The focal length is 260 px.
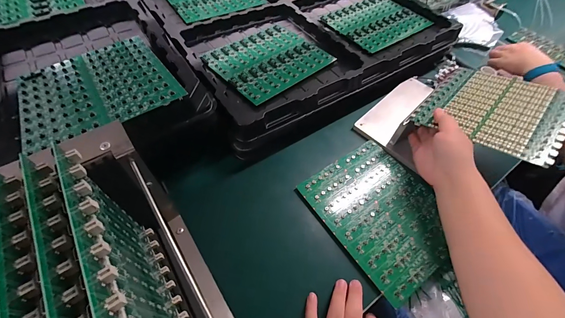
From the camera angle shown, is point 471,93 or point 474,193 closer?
point 474,193

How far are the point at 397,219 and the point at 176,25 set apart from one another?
0.534m

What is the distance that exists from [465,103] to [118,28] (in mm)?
575

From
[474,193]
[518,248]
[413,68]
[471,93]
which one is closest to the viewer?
[518,248]

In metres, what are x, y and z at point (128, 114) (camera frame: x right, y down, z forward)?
(-0.167, -0.048, 0.282)

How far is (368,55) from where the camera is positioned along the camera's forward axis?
0.521 m

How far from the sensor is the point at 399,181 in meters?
0.405

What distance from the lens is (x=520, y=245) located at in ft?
0.925

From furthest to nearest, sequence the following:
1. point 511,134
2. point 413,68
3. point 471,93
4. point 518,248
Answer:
point 413,68
point 471,93
point 511,134
point 518,248

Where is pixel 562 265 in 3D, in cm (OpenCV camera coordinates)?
(57.6, 21.9, 53.4)

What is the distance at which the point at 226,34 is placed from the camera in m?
0.534

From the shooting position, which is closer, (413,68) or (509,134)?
(509,134)

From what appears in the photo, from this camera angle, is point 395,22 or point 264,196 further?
point 395,22

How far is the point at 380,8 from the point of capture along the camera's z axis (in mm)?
608

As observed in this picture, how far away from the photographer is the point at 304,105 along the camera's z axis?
0.414 meters

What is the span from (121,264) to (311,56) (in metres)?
0.441

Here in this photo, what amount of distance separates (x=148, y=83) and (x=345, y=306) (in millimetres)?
355

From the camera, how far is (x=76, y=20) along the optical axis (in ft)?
1.363

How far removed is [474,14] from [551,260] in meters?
0.611

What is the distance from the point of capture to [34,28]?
0.397 meters

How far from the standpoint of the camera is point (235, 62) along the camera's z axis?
1.550 feet

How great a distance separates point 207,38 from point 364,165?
393 mm

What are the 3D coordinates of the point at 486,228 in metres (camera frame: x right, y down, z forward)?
(0.234, 0.079, 0.297)
